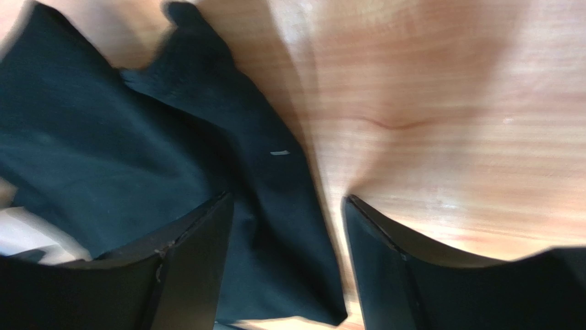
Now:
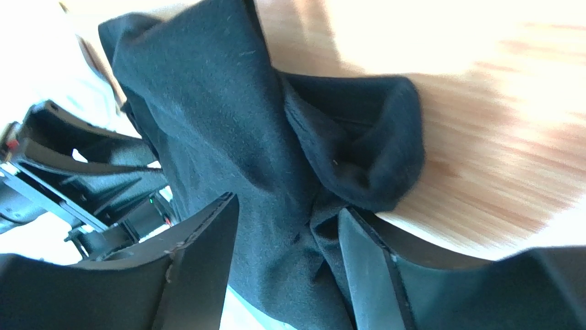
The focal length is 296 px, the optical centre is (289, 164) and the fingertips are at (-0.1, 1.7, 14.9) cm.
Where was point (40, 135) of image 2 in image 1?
out of view
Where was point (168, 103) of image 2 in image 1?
[30, 136]
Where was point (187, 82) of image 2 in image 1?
[38, 109]
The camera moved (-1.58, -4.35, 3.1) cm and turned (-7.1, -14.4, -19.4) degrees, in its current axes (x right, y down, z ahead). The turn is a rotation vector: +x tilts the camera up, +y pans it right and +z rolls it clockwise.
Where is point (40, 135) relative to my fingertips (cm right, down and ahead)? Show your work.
In image 1: out of view, so can't triangulate
Depth ≈ 26.0 cm
Right of the camera ≈ -22.1 cm
Down from the camera ≈ -2.5 cm
From the fingertips = (right, down, depth) - fingertips = (-22.1, -2.5, 26.0) - (-0.1, 1.7, 14.9) = (-22.0, -4.2, 11.1) cm
Between the fingers? no
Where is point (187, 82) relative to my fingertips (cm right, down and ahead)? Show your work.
In image 1: (38, 109)
Lens distortion: small
Without the rotation = (38, 109) rotated by (7.1, 14.4, 19.4) degrees = (170, 21)
Parallax in y = 21 - 82 = -61 px
Pixels from centre = 21 - 164 = -143 px
Depth = (focal length × move down - pixels from centre × move ahead) / parallax = (296 × (-4.35) - (-143) × 3.1) / (-61) = (-1287.6 - (-443.3)) / (-61) = -844.3 / (-61) = 13.8 cm
Right of the camera = (x - centre x) × depth / focal length = (187 - 289) × 13.8 / 296 = -4.8 cm
Down from the camera = (y - centre y) × depth / focal length = (82 - 164) × 13.8 / 296 = -3.8 cm
From the fingertips = (right, down, depth) - fingertips = (-4.8, -3.8, 13.8) - (-0.1, 1.7, 14.9) = (-4.7, -5.5, -1.1) cm
Between the fingers? no
